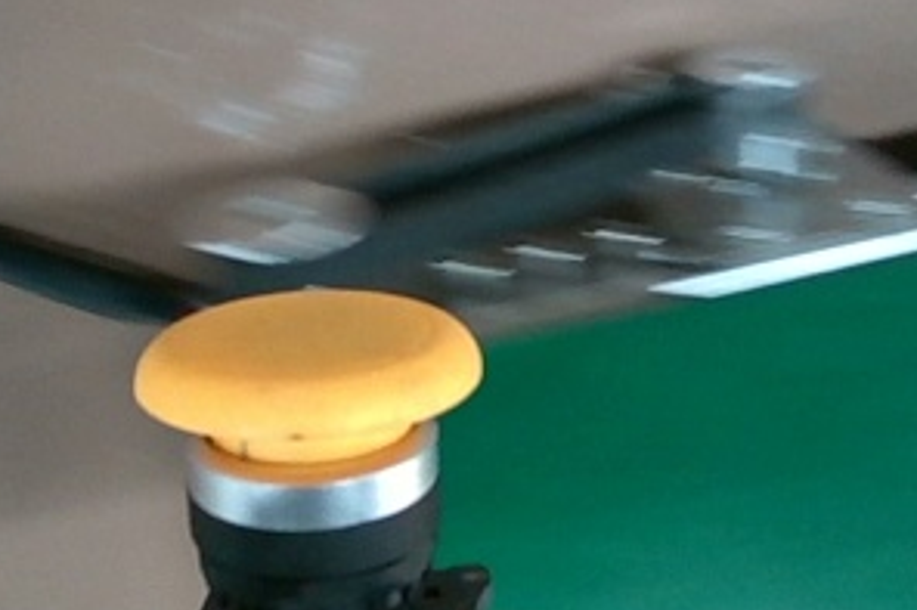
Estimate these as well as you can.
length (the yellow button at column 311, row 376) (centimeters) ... 4
